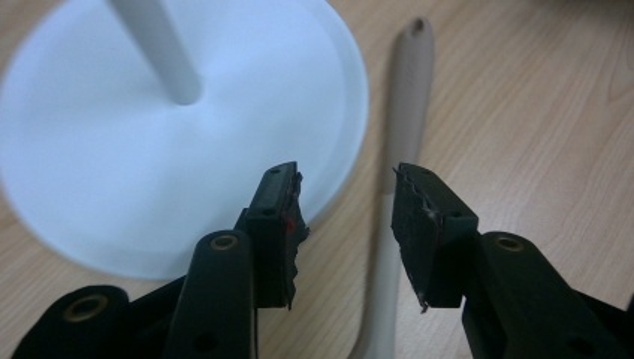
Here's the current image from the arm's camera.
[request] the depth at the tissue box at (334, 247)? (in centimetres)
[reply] I can't see the tissue box here.
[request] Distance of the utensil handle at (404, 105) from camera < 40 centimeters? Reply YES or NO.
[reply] YES
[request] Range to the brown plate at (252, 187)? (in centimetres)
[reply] I don't see a brown plate.
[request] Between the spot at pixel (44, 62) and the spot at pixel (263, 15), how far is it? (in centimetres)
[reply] 13.4 centimeters
